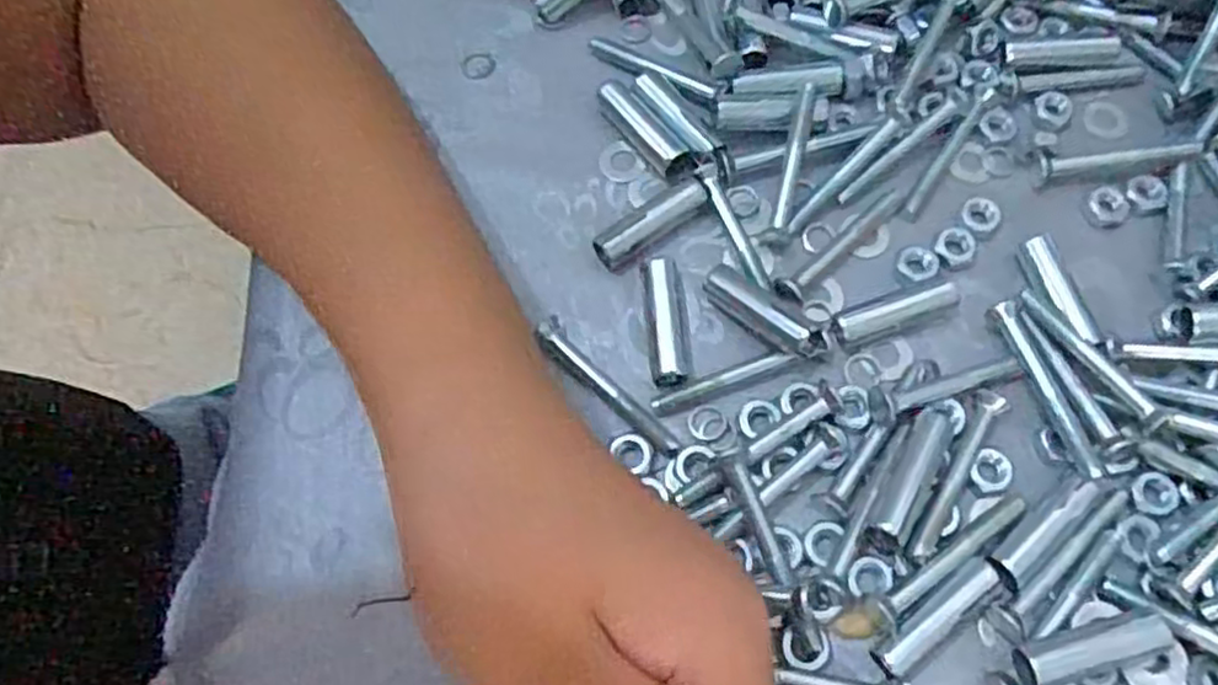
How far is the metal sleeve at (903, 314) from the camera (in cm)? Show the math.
Edge pixels: (832, 336), (959, 290)
Real span ~ 4.2 cm
Apparent span = sqrt((959 - 832)**2 + (336 - 290)**2) = 135 px
Focal length ~ 840 px
Distance from the camera = focal length * real span / apparent span = 840 * 4.2 / 135 = 26.1 cm
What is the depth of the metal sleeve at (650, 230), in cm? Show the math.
Edge pixels: (598, 260), (703, 185)
Real span ~ 4.1 cm
Apparent span = sqrt((703 - 598)**2 + (260 - 185)**2) = 129 px
Distance from the camera = focal length * real span / apparent span = 840 * 4.1 / 129 = 26.7 cm
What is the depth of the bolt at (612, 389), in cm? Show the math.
Edge pixels: (537, 326), (674, 454)
Real span ~ 5.5 cm
Apparent span = sqrt((674 - 537)**2 + (454 - 326)**2) = 187 px
Distance from the camera = focal length * real span / apparent span = 840 * 5.5 / 187 = 24.7 cm
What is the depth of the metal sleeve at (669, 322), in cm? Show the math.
Edge pixels: (660, 257), (673, 388)
Real span ~ 4.1 cm
Apparent span = sqrt((673 - 660)**2 + (388 - 257)**2) = 132 px
Distance from the camera = focal length * real span / apparent span = 840 * 4.1 / 132 = 26.1 cm
